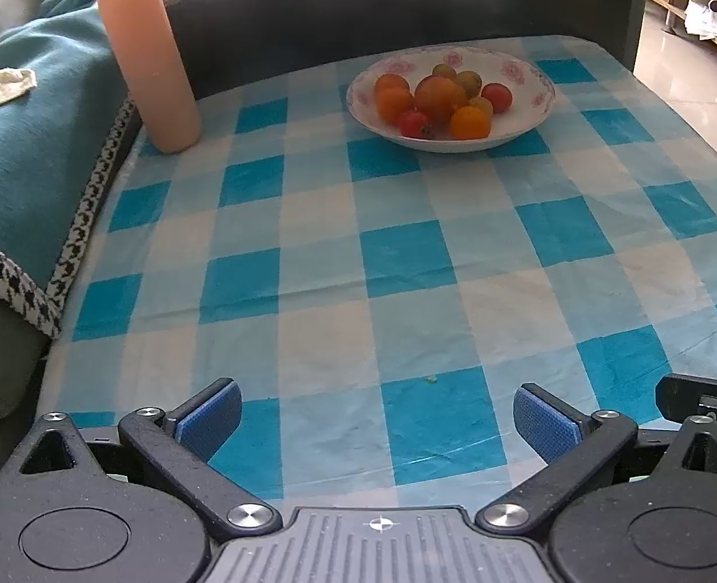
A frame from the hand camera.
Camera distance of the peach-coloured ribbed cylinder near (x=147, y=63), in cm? That's 32 cm.
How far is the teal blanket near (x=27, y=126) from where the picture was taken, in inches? Looks like 10 in.
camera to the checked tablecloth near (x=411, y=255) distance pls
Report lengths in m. The checked tablecloth near (x=411, y=255) sits about 0.28 m away.
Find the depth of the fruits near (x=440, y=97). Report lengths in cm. Maybe 32 cm.
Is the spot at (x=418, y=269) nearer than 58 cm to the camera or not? yes
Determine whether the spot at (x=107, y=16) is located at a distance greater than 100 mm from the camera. yes
